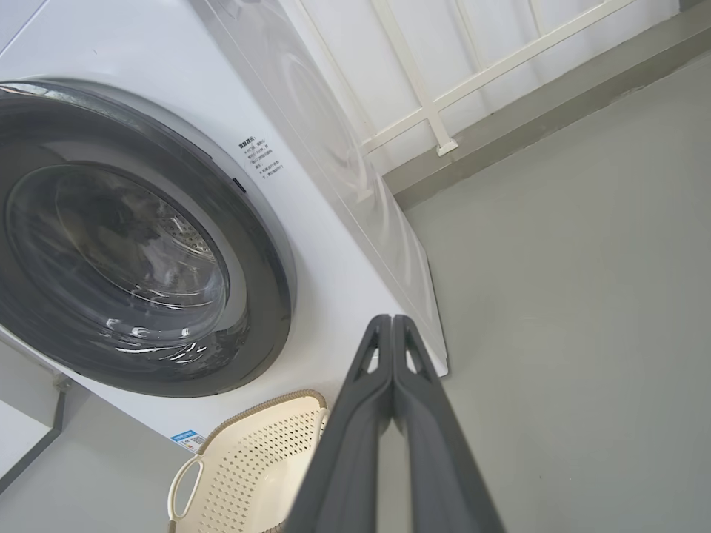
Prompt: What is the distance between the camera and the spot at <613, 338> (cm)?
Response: Around 46.9 centimeters

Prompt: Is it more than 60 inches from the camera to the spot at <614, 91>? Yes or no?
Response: No

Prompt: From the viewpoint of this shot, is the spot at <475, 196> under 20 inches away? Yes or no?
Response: No

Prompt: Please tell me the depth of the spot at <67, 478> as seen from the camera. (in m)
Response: Around 1.113 meters

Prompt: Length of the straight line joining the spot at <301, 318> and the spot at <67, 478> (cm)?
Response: Around 113.1 centimeters

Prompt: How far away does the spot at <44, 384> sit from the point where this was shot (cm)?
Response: Around 154.5 centimeters

